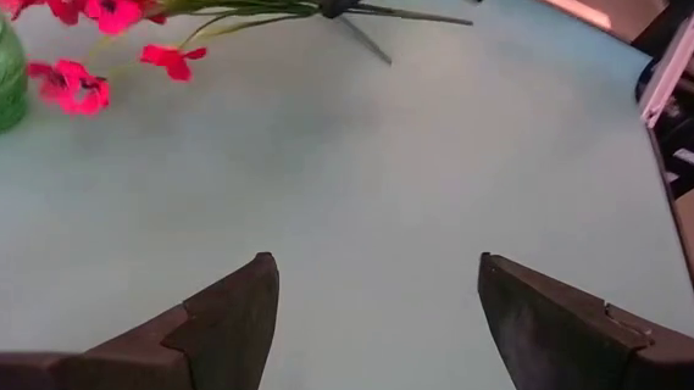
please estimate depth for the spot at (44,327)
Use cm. 19.2 centimetres
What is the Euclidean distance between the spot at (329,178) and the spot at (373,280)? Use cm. 8.4 centimetres
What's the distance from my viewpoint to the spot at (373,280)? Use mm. 258 millimetres
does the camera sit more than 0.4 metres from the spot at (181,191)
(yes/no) no
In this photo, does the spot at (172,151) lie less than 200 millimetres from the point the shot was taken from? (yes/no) no
